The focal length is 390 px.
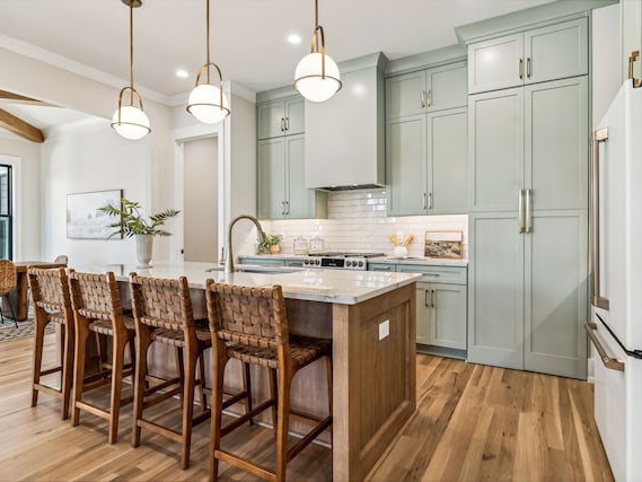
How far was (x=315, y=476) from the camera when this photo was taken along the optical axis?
186 cm

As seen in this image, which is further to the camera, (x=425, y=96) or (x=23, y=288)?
(x=23, y=288)

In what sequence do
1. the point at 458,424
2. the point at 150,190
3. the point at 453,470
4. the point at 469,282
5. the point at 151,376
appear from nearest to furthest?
1. the point at 453,470
2. the point at 458,424
3. the point at 151,376
4. the point at 469,282
5. the point at 150,190

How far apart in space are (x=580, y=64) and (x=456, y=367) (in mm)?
2681

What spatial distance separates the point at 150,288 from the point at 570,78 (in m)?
3.42

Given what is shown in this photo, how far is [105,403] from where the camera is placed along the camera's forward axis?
2.71 m

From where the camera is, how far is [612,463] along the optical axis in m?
1.79

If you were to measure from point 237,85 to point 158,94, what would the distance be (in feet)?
3.89

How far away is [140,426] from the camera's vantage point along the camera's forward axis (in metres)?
2.14

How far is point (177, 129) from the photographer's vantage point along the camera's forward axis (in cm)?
537

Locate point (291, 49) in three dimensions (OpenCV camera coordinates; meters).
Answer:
(-0.29, -1.95, 3.98)

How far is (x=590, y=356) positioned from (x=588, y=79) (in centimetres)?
217

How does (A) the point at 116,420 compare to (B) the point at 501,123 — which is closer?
(A) the point at 116,420

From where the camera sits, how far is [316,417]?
6.99 ft

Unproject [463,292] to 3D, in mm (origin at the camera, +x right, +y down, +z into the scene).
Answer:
(1297, 472, 3490)

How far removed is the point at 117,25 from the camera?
357cm

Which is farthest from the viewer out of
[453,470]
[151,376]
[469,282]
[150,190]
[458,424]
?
[150,190]

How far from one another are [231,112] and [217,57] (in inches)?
28.0

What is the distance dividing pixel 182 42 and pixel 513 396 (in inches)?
168

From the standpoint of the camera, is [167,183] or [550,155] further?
[167,183]

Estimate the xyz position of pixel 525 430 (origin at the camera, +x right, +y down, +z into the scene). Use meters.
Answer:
(1.21, 1.12, 2.25)

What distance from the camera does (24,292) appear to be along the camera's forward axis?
5.41 metres

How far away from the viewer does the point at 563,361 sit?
305cm
